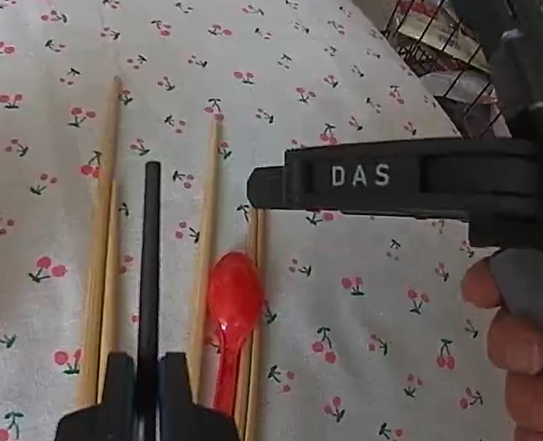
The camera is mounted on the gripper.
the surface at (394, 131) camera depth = 35.7 centimetres
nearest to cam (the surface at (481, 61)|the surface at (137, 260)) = the surface at (137, 260)
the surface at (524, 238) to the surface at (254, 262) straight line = 15.2 centimetres
